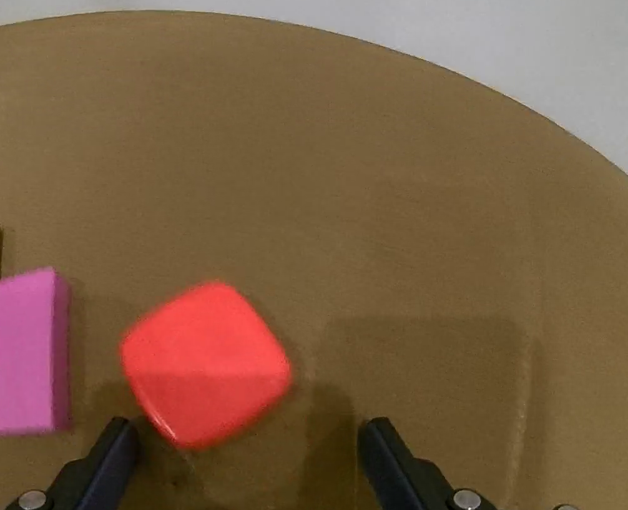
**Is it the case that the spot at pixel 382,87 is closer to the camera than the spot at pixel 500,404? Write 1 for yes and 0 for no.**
0

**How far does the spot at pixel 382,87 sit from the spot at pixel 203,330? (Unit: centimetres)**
Approximately 15.8 cm.

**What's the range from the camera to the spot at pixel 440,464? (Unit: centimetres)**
Approximately 9.7 cm.

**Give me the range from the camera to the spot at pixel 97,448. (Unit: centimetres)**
Approximately 7.5 cm.

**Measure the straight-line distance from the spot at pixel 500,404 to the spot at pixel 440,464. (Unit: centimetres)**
Approximately 3.0 cm.

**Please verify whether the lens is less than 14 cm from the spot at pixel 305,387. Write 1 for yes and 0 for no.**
1

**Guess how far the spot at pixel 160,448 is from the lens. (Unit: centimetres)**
Approximately 9.0 cm.

